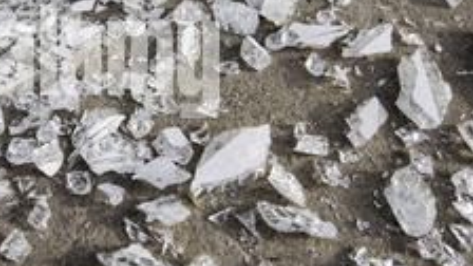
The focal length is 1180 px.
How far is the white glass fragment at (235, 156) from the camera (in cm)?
33.4
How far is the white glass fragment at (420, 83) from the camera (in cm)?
35.1
